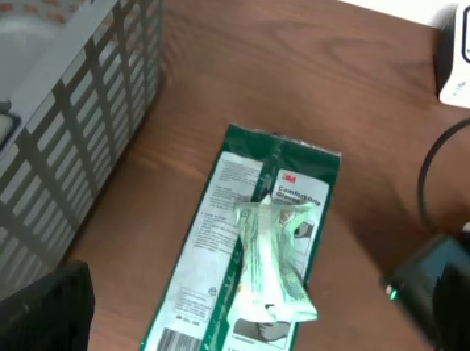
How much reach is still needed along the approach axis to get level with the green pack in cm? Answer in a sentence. For the fingertips to be even with the green pack, the arm must advance 36.1 centimetres.
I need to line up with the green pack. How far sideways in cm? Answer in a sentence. In the left-right direction, the green pack is displaced from the claw by 0.8 centimetres to the right.
